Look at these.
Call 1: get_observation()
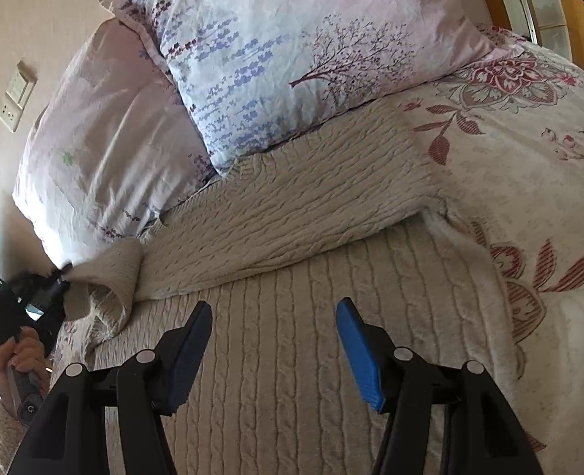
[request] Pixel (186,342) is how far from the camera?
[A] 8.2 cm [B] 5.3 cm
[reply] A
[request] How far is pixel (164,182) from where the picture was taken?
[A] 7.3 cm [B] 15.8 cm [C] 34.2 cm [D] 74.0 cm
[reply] C
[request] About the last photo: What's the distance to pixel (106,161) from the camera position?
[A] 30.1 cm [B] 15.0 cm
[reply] A
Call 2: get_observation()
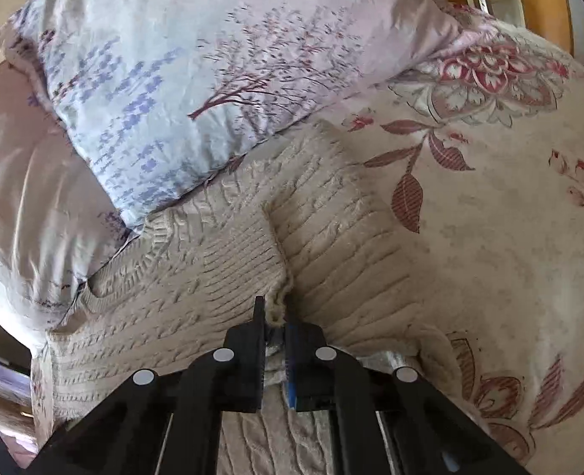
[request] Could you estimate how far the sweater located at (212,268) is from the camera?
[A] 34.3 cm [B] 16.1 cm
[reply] B
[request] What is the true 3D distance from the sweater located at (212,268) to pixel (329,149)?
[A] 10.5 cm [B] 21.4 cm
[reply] A
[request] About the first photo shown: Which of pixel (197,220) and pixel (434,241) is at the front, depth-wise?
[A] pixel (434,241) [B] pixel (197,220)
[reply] A
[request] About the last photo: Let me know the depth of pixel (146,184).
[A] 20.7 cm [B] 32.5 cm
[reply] A
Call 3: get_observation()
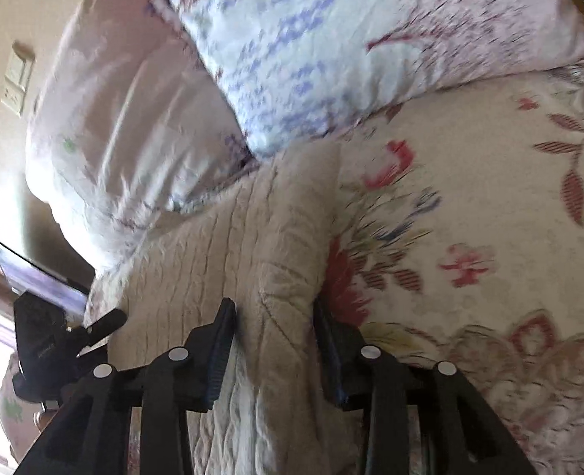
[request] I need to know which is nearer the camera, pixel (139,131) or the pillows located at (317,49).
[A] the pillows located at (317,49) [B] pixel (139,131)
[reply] A
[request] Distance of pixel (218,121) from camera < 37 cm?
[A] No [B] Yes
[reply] B
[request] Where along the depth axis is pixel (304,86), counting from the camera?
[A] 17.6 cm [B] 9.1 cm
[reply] A
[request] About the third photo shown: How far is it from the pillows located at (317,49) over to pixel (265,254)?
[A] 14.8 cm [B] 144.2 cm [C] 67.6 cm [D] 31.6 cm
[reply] A
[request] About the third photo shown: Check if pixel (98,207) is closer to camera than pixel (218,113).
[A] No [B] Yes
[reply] A
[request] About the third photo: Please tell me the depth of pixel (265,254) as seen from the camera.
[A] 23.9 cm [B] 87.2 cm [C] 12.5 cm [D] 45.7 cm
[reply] C
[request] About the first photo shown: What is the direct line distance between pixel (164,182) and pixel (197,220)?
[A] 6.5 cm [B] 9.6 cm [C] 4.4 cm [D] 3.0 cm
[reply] B
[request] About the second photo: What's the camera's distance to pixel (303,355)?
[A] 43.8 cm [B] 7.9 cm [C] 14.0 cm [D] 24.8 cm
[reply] B
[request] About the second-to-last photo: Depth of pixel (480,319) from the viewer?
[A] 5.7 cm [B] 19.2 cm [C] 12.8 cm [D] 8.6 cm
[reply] D
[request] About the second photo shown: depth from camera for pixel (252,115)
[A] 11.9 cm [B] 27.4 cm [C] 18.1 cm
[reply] C
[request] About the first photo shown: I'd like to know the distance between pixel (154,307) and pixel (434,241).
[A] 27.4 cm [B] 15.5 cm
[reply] A
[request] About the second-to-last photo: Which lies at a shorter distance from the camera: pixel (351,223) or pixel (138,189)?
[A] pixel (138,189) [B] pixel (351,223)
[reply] B
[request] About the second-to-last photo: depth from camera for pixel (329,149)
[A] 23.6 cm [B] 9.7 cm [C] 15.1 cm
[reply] C
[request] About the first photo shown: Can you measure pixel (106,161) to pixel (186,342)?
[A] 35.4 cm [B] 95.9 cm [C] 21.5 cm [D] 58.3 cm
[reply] A
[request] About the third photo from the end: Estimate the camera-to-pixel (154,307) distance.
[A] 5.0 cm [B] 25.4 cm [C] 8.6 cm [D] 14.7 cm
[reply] B
